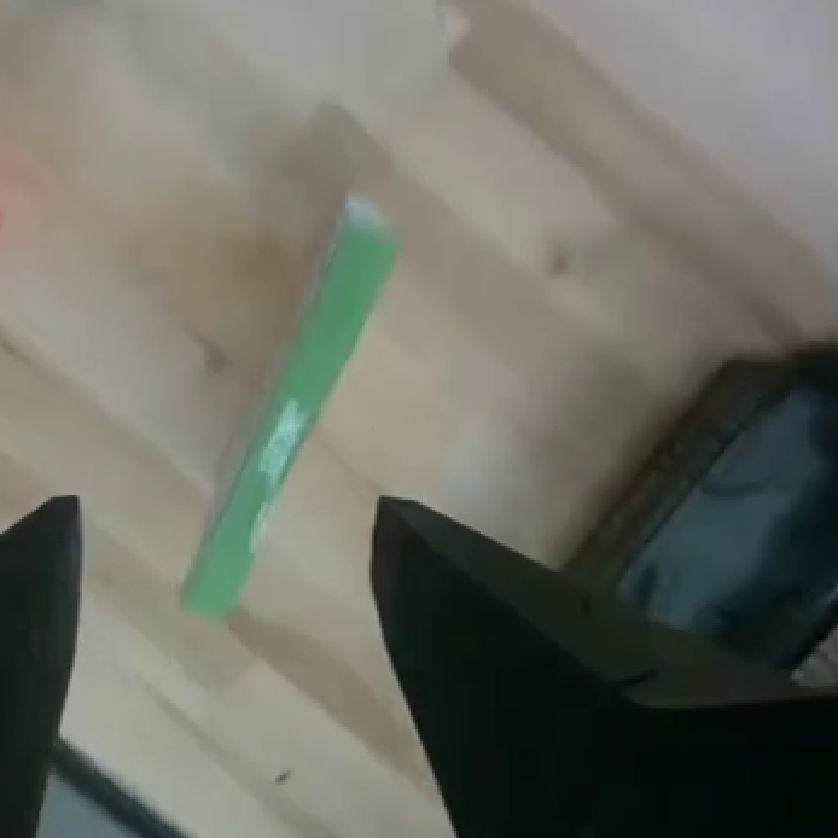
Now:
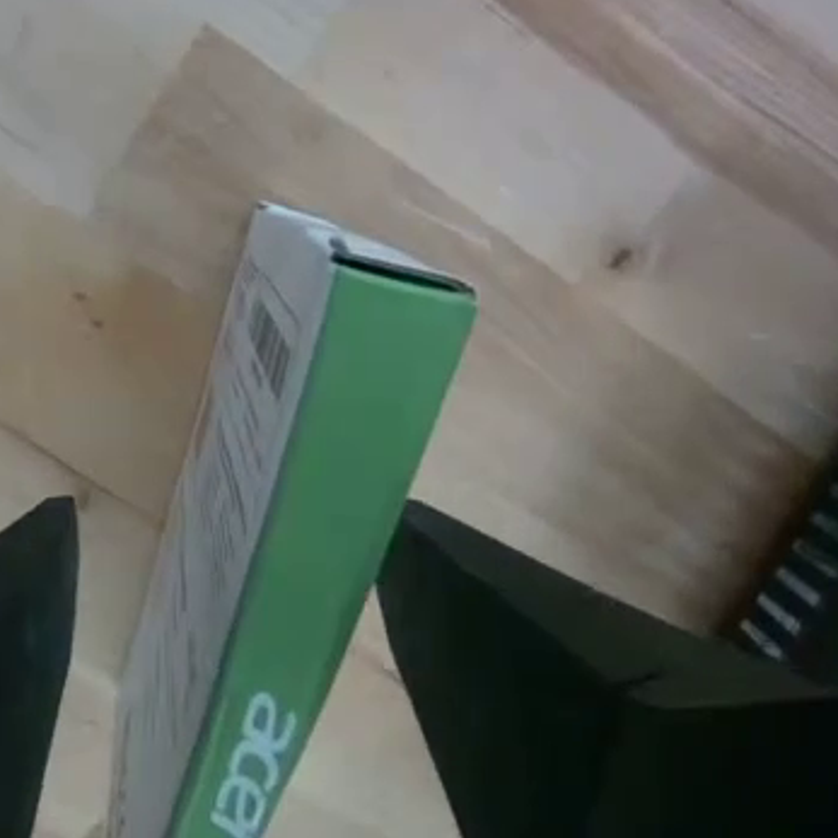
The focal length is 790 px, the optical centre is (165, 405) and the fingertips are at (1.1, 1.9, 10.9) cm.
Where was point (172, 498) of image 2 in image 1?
[265, 372]
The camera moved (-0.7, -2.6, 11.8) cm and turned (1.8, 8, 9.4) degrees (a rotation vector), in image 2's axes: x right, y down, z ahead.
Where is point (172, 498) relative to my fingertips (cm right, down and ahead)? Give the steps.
Same point in image 1: (265, 372)
Lens distortion: small
Corrected for the turn = (265, 372) rotated by (-1.8, -8, -9.4) degrees = (150, 390)
Shift in y = 390 - 498 = -108 px
Pixels from centre = 390 - 405 = -15 px
Depth = (focal length * move down - pixels from centre * move ahead) / shift = (790 * (-2.6) - (-15) * 11.8) / (-108) = (-2054 - (-177)) / (-108) = -1877 / (-108) = 17.4 cm
Right of the camera = (x - centre x) * depth / focal length = (172 - 165) * 17.4 / 790 = 0.2 cm
Down from the camera = (y - centre y) * depth / focal length = (498 - 405) * 17.4 / 790 = 2.0 cm
Offset = (right, down, depth) - fingertips = (0.2, 2.0, 17.4) - (1.1, 1.9, 10.9) = (-0.9, 0.1, 6.5) cm
Between the fingers? no
